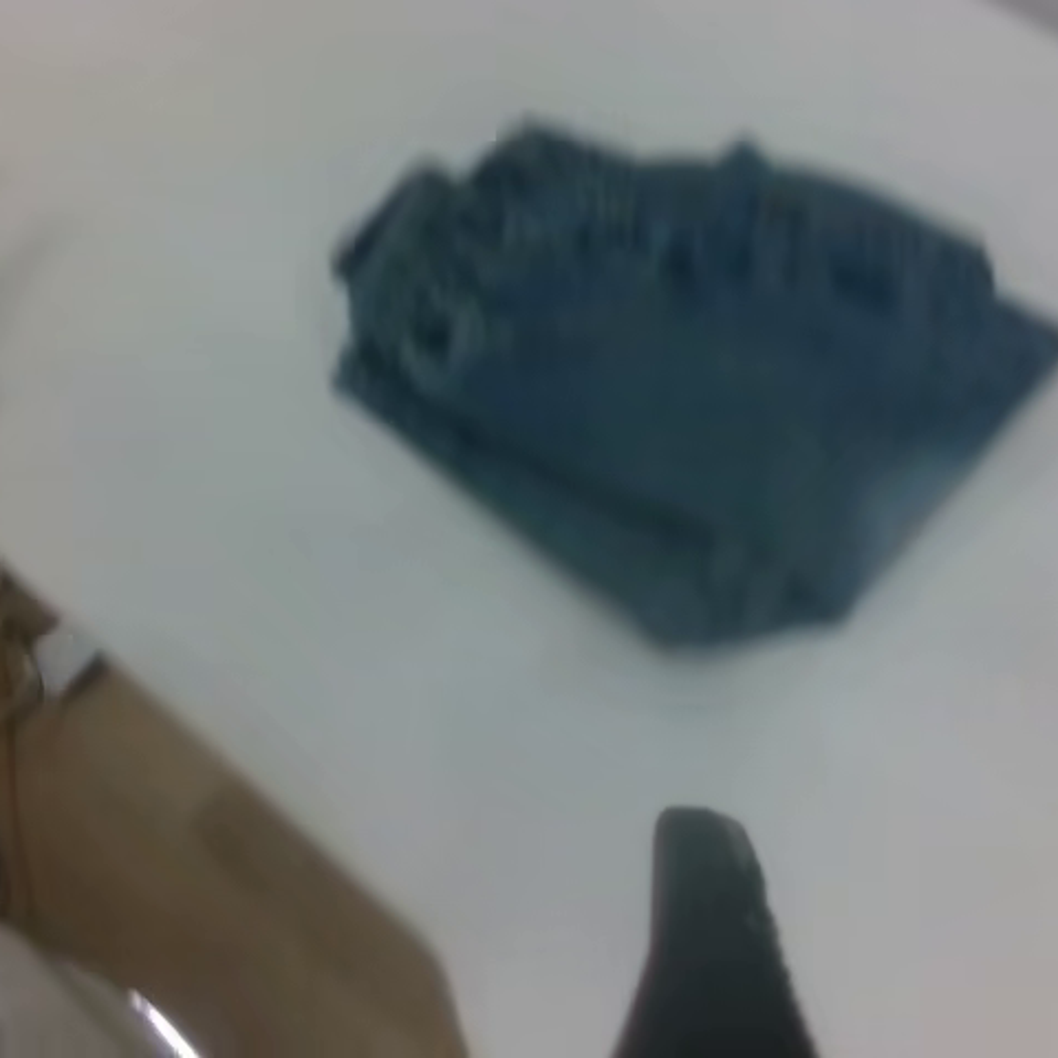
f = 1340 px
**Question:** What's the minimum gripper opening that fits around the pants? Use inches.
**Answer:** 10.4in

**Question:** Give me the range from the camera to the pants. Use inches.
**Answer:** Roughly 23.1in from the viewpoint.

